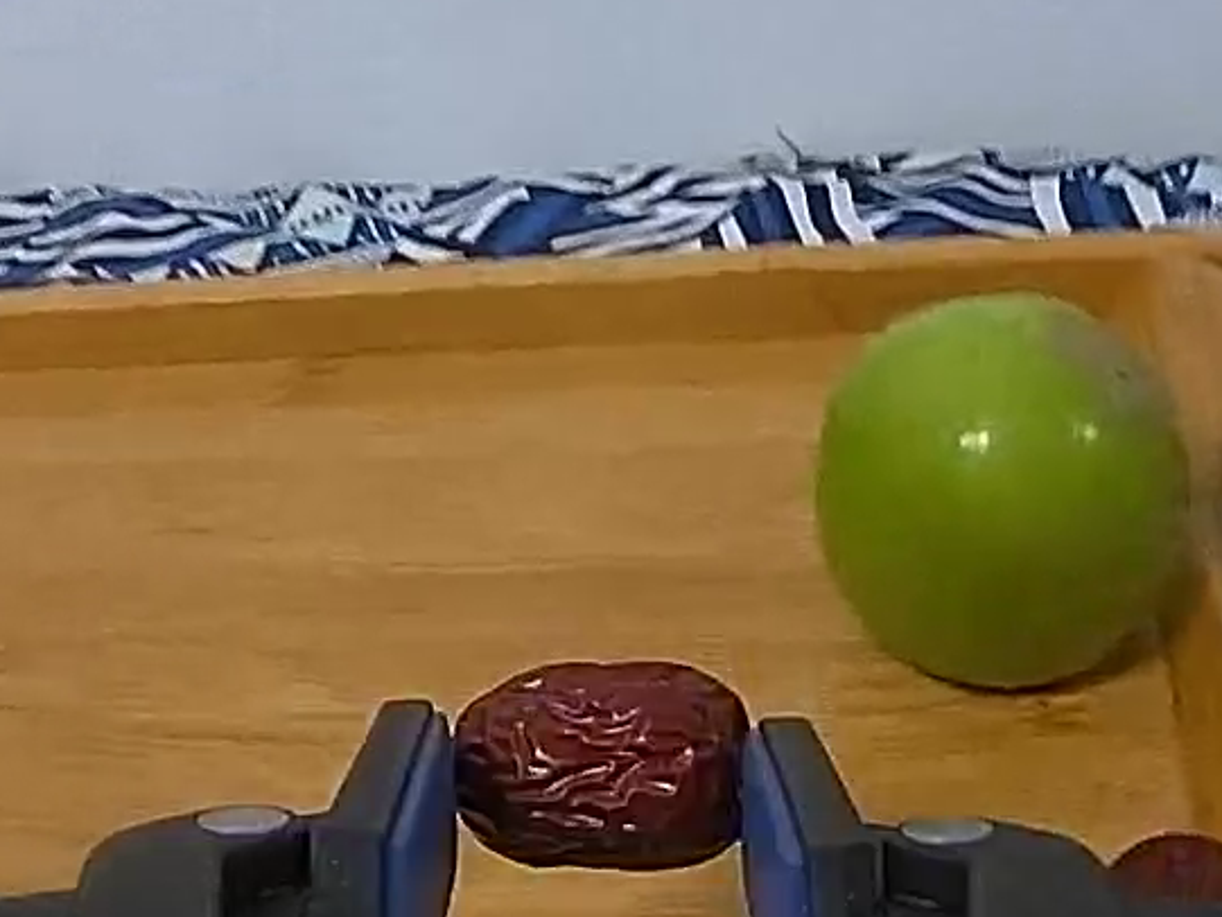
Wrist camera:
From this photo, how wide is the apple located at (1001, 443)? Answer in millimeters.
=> Close to 55 mm.
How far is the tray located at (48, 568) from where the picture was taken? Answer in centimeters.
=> Around 30.8 cm.
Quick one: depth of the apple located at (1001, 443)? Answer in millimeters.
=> I'd estimate 231 mm.
